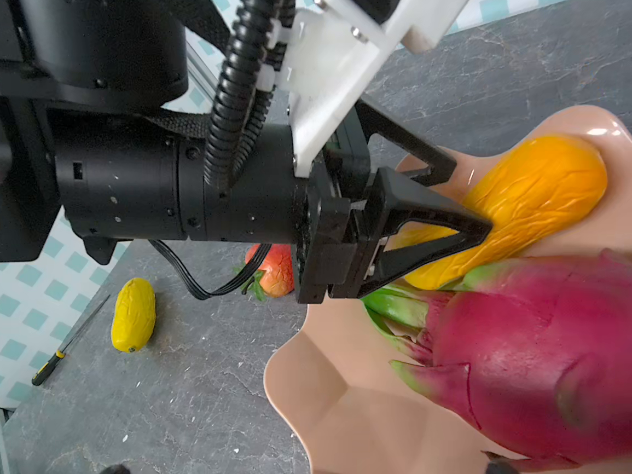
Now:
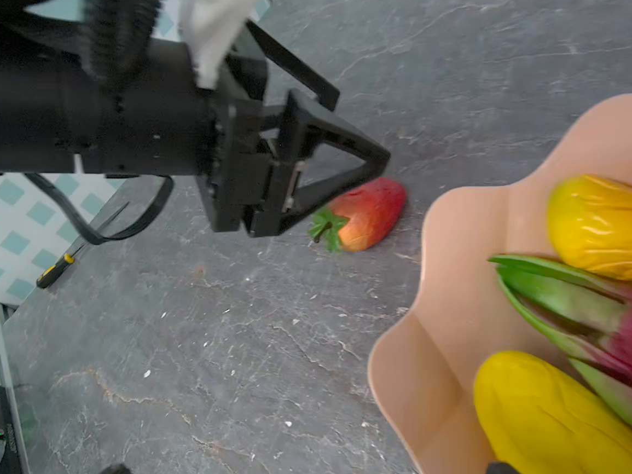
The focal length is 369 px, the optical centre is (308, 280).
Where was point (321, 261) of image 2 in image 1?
[258, 310]
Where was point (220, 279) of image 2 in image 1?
[182, 343]
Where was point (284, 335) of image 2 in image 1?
[232, 378]
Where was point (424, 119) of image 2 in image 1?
hidden
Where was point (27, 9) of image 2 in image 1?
moved
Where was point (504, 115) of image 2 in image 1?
hidden
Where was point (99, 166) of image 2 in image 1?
moved
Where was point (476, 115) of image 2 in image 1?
hidden
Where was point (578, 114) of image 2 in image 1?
hidden
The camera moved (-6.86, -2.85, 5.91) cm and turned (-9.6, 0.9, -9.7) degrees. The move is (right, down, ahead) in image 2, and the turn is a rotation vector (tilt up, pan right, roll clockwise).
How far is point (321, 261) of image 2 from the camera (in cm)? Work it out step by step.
Match in image 1: (258, 310)
Lens distortion: small
Without the rotation = (258, 310) rotated by (9.6, -0.9, 9.7) degrees = (253, 239)
Parallax in x = 253 − 321 = -68 px
Pixels from centre = 253 − 308 = -55 px
Depth = (focal length × move right − pixels from centre × move ahead) / parallax = (369 × (-6.86) − (-55) × 5.91) / (-68) = (-2531.34 − (-325.05)) / (-68) = -2206.29 / (-68) = 32.4 cm
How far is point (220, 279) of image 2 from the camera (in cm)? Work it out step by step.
Match in image 1: (182, 343)
Lens distortion: small
Without the rotation = (182, 343) rotated by (9.6, -0.9, 9.7) degrees = (173, 259)
Parallax in x = 173 − 220 = -47 px
Pixels from centre = 173 − 308 = -135 px
Depth = (focal length × move right − pixels from centre × move ahead) / parallax = (369 × (-6.86) − (-135) × 5.91) / (-47) = (-2531.34 − (-797.85)) / (-47) = -1733.49 / (-47) = 36.9 cm
